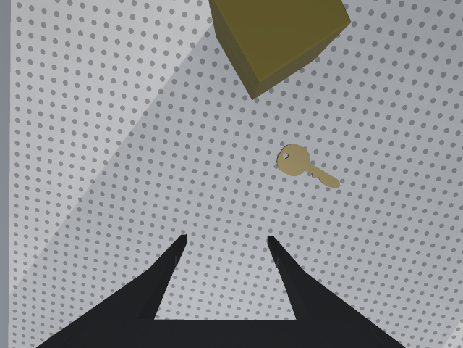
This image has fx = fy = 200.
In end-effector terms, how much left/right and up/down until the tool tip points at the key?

0.05 m right, 0.06 m up

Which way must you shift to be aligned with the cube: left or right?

right

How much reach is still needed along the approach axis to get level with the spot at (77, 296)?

roughly 0.01 m

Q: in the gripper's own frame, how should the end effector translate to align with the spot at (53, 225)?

0.14 m left, 0.01 m up

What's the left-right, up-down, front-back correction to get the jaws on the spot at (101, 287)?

0.10 m left, 0.05 m down, 0.01 m forward

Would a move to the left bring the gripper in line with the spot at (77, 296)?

yep

